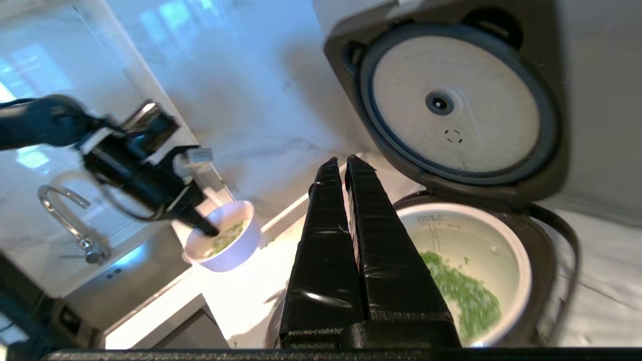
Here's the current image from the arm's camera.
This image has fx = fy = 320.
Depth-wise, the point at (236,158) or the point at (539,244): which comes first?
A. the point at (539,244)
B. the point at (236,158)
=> A.
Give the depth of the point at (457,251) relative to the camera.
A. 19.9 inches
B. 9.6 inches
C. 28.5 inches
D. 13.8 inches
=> A.
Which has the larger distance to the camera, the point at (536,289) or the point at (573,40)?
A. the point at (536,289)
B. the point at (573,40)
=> B.
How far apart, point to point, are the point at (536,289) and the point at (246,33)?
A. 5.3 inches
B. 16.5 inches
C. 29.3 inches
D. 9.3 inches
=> C.
